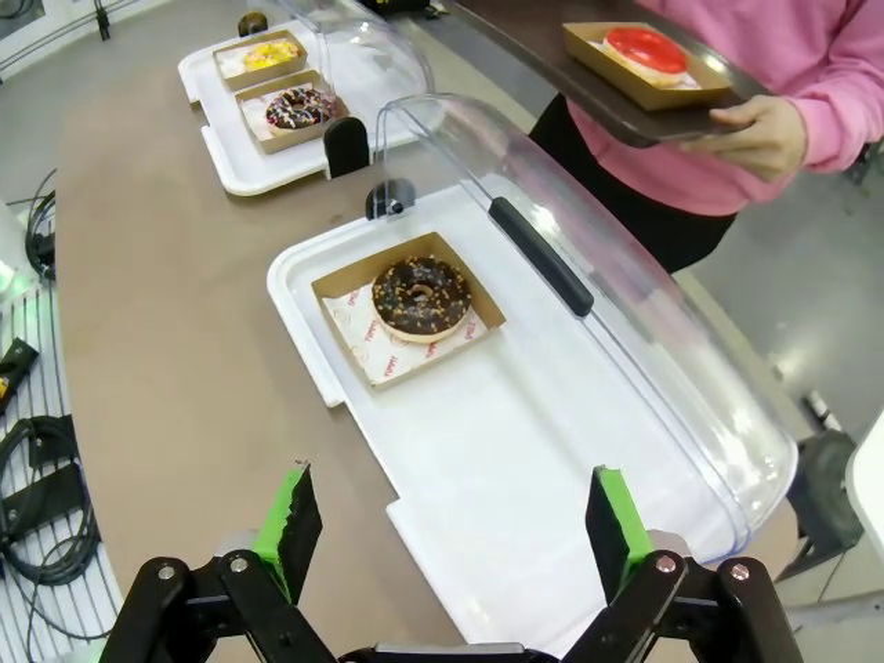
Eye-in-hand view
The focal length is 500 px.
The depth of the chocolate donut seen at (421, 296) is forty-seven centimetres.
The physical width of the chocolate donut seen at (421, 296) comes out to nine centimetres.
